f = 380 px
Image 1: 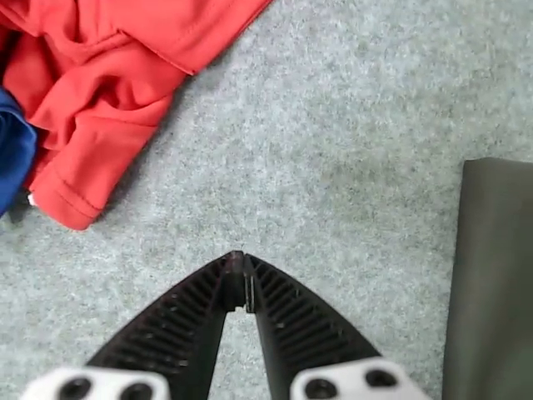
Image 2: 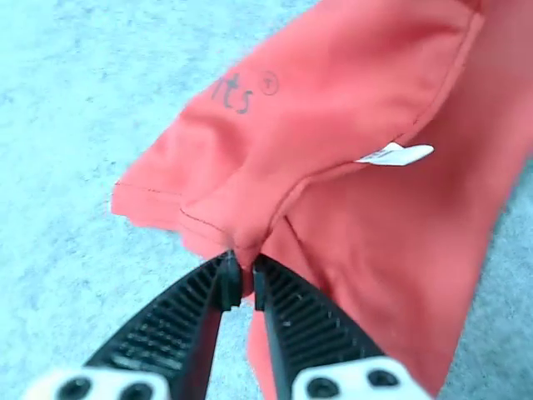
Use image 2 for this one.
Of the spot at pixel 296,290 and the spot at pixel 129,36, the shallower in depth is the spot at pixel 296,290.
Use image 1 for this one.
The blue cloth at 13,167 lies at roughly 7 inches from the camera.
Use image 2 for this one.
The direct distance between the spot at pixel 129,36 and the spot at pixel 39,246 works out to 5 inches.
